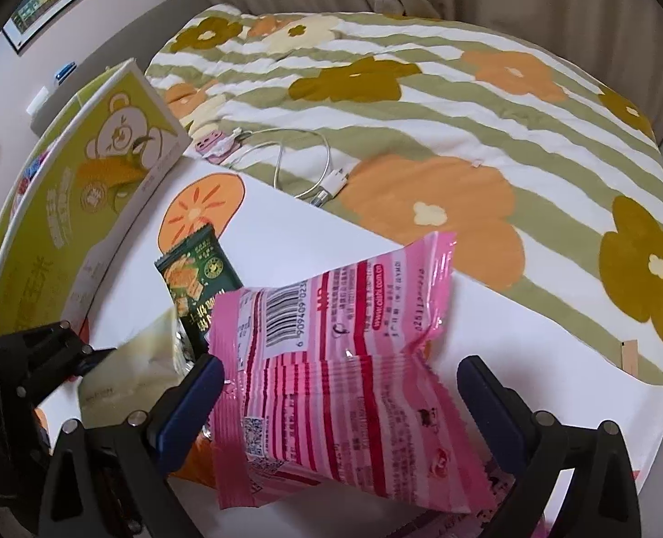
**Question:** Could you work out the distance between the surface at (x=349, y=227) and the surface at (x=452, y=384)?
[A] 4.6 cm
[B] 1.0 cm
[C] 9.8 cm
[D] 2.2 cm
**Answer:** C

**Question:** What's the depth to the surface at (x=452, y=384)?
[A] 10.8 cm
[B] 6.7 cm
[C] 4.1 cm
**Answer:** A

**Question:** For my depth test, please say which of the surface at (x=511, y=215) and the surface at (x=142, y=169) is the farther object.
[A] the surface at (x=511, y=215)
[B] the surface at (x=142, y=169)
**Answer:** A

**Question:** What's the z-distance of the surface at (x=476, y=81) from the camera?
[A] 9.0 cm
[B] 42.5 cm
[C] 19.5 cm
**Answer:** B

